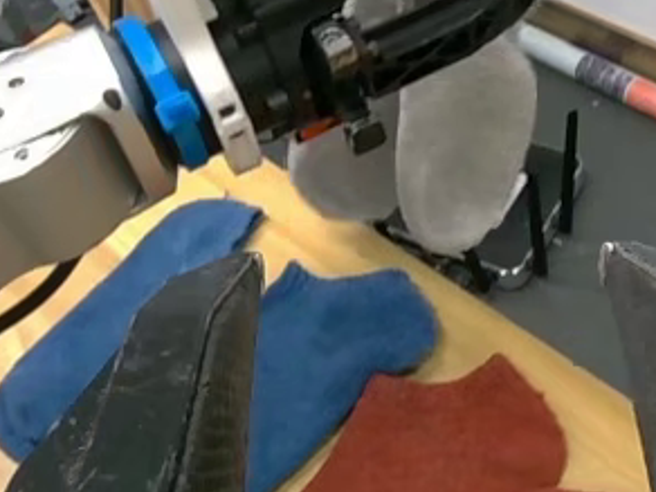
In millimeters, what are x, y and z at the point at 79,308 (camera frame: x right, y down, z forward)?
(-134, 34, 483)

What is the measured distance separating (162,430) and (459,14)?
0.776 feet

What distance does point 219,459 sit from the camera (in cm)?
7.6

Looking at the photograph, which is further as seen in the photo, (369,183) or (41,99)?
(369,183)

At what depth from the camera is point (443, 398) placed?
405 millimetres

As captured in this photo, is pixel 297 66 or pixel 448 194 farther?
pixel 448 194

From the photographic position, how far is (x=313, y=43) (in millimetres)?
264

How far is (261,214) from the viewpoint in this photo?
499mm

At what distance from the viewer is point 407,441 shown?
15.63 inches

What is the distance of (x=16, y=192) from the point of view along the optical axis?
0.800ft

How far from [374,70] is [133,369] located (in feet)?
0.684

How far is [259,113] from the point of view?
0.890 ft

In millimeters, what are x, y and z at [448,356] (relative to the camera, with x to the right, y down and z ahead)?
(58, 53, 423)

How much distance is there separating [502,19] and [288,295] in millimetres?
214

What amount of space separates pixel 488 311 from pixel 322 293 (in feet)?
0.278

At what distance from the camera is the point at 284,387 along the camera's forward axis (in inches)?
16.99

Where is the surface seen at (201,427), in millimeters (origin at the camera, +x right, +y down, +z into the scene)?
(-10, 14, 71)

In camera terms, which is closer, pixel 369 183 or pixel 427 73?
pixel 427 73

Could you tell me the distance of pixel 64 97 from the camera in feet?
0.819

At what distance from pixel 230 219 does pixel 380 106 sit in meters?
0.161

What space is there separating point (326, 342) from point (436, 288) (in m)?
0.062
